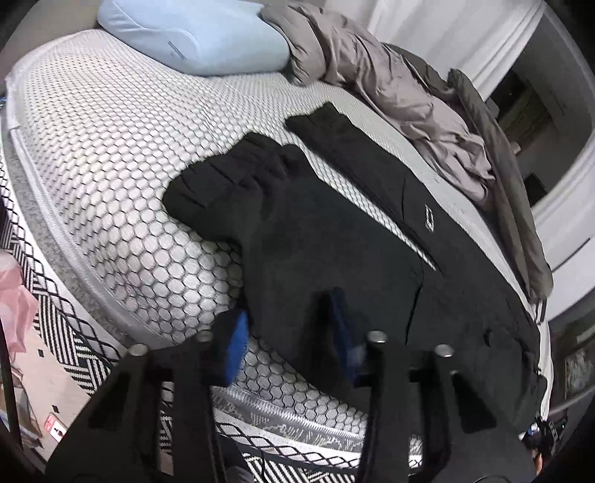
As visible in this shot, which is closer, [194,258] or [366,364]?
[366,364]

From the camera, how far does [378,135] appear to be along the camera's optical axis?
48.4cm

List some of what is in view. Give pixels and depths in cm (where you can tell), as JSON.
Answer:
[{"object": "grey blanket", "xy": [391, 93], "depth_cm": 53.7}, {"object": "bed", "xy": [111, 148], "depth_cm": 12.8}, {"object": "light blue pillow", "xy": [200, 37]}, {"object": "pants", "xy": [334, 237]}]

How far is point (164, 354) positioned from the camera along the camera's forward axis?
6.8cm

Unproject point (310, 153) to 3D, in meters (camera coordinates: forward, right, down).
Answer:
(0.273, 0.024, -0.105)

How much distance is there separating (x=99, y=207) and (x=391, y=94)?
726 millimetres

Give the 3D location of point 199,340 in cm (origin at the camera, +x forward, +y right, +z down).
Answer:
(7.6, -3.5, 3.9)

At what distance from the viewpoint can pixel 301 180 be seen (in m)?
0.195

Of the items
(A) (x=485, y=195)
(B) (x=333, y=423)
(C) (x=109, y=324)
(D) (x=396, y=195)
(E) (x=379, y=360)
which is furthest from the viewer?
(A) (x=485, y=195)

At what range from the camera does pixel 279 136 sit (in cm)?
26.8

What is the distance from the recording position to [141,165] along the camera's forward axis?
0.137 meters

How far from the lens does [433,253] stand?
258 millimetres

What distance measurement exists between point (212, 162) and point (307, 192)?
0.265ft

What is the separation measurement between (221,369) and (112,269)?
9.6cm

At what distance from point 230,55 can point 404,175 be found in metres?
0.357

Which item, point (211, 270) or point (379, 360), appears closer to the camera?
point (379, 360)

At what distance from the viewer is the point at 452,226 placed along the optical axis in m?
0.342

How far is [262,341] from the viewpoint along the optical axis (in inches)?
5.14
